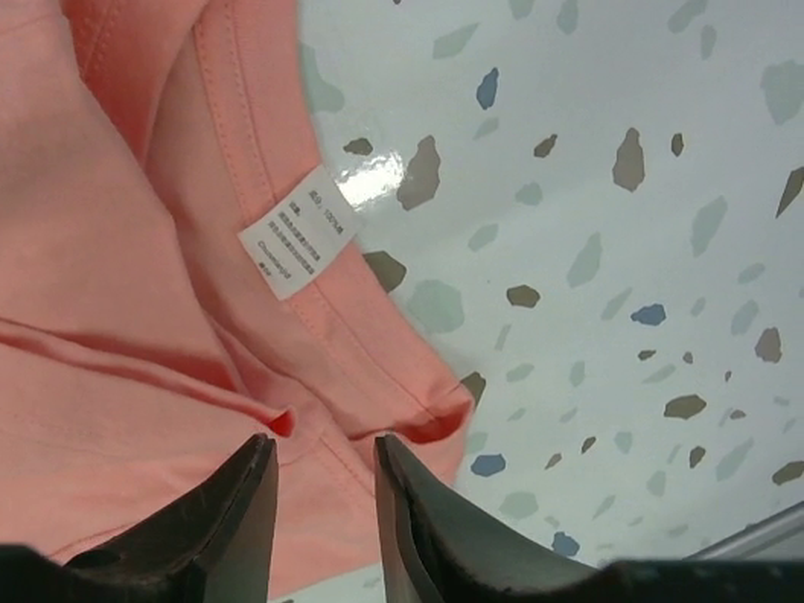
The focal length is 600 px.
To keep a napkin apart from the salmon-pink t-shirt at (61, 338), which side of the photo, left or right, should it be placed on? right
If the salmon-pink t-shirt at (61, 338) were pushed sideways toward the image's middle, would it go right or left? right
